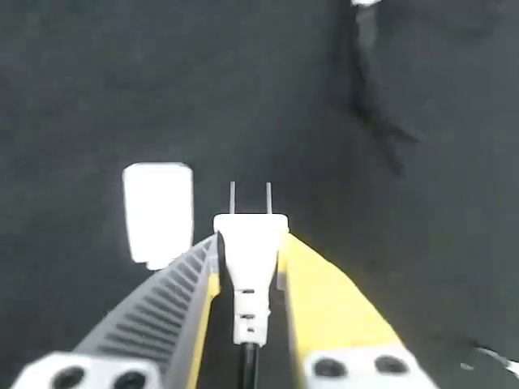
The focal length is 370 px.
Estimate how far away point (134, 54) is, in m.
0.191
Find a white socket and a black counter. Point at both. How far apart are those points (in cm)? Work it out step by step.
White socket: at (158, 212), depth ≈ 19.6 cm
Black counter: at (82, 90), depth ≈ 18.5 cm
Difference in the image plane ≈ 7.1 cm
Depth difference = 19.6 − 18.5 = 1.1 cm
Total distance = √(difference in the image plane² + depth difference²) = √(7.1² + 1.1²) = 7.2 cm
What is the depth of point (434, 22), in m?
0.261
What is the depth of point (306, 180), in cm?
24.3
